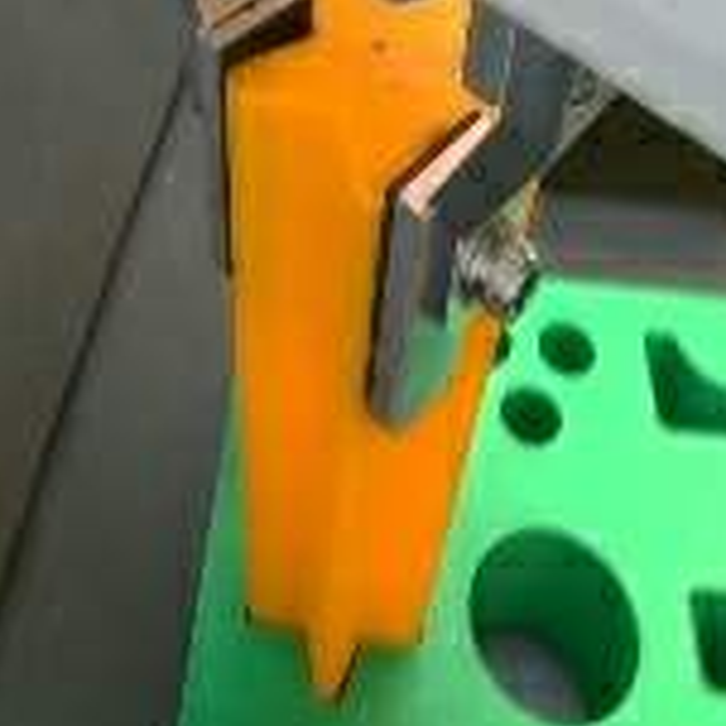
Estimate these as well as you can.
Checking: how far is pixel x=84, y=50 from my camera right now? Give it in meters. 0.398 m
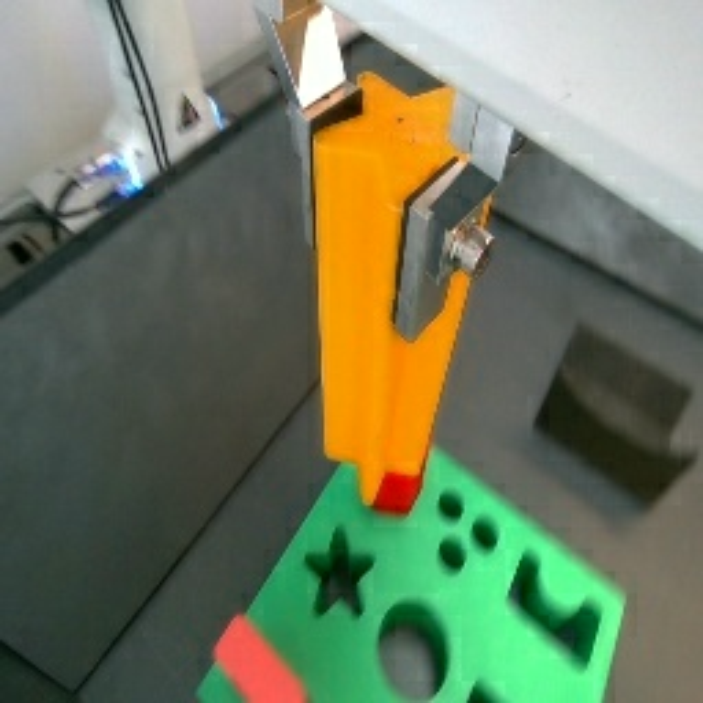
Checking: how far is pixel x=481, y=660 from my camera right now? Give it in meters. 0.308 m
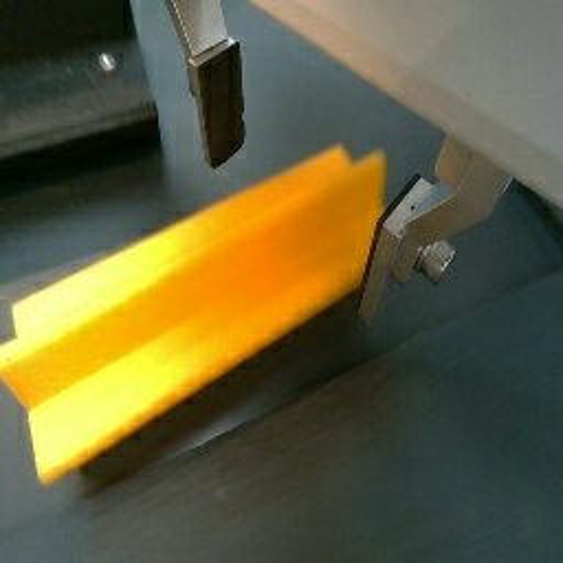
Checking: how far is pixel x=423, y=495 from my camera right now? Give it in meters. 0.097 m
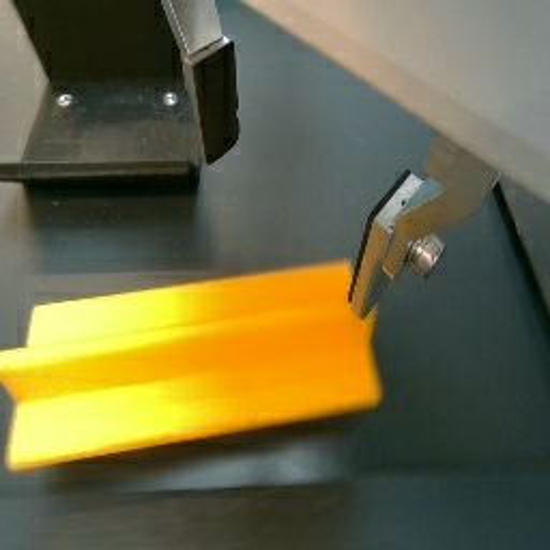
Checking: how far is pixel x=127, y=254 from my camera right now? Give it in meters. 0.206 m
